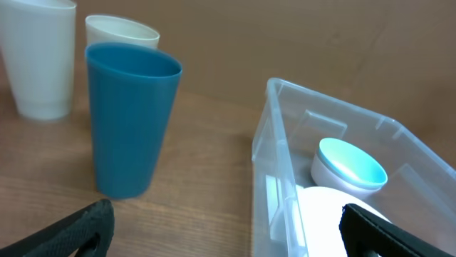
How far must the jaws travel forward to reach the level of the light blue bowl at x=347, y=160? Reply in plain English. Looks like 0.28m.
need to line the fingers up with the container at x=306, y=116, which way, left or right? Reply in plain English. Easy: right.
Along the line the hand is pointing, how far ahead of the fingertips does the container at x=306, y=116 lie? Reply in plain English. I'd say 0.35m.
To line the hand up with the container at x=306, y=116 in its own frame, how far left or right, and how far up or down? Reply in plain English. To center the container at x=306, y=116 on the tool axis, the gripper moves 0.15m right and 0.10m down.
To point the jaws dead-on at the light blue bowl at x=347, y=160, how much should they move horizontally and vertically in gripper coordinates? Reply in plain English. It's 0.21m right and 0.16m down in the gripper's frame.
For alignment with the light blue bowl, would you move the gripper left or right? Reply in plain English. That's right.
